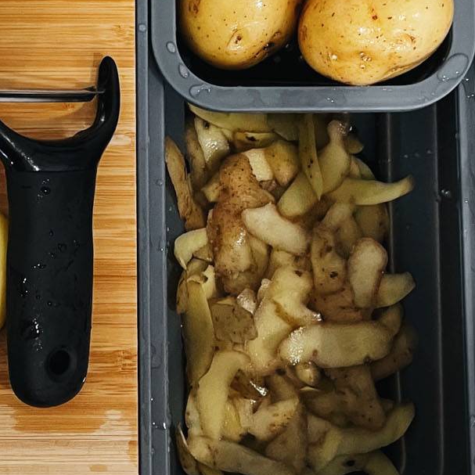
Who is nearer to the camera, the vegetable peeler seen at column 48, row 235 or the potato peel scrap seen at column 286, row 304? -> the vegetable peeler
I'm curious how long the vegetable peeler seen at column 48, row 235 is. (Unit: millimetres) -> 125 mm.
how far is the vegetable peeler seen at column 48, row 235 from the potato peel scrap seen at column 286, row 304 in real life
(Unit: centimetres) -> About 14.5 cm, straight-line.
